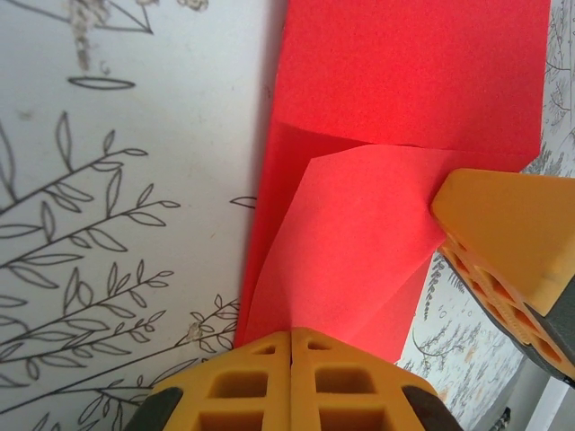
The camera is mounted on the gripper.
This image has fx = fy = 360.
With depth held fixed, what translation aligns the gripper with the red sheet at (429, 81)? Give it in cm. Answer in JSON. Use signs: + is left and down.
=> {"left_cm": -3.6, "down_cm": -6.4}
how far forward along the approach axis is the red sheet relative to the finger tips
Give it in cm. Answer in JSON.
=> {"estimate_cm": 3.0}
